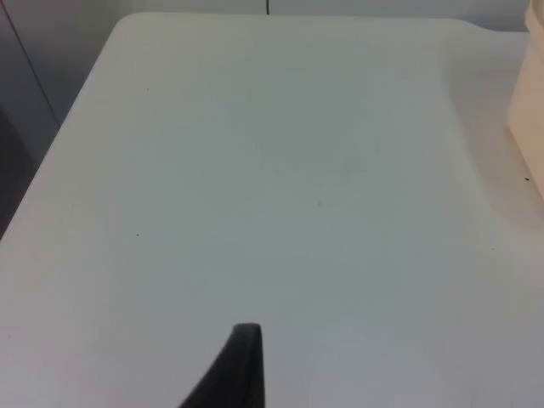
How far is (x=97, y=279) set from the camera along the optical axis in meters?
0.444

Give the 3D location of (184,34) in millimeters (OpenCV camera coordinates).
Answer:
(-125, -246, 721)

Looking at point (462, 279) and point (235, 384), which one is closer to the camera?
point (235, 384)

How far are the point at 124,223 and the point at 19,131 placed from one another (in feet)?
2.060

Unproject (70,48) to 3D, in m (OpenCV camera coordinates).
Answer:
(-0.324, -0.261, 0.835)

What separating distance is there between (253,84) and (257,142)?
11.1 cm

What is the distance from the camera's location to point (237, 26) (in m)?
0.734

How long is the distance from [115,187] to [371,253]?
25.8 centimetres

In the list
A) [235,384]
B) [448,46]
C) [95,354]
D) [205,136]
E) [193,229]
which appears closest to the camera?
[235,384]

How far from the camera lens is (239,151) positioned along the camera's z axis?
0.555 m

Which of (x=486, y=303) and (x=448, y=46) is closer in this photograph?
(x=486, y=303)

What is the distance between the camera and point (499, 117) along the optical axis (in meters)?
0.590

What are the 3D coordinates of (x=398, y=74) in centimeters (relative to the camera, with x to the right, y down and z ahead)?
(15.2, -17.2, 65.0)

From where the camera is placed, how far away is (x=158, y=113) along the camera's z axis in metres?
0.604

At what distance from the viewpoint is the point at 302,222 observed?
485 mm

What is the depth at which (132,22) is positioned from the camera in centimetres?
74.4

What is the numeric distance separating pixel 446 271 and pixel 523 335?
2.96 inches

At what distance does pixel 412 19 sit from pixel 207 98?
1.064 feet

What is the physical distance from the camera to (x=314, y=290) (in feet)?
1.421

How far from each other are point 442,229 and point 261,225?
0.165 metres

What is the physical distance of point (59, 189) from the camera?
0.519m

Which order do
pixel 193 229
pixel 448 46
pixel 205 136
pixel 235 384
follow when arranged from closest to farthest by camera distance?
pixel 235 384 < pixel 193 229 < pixel 205 136 < pixel 448 46

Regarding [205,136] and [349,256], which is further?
[205,136]
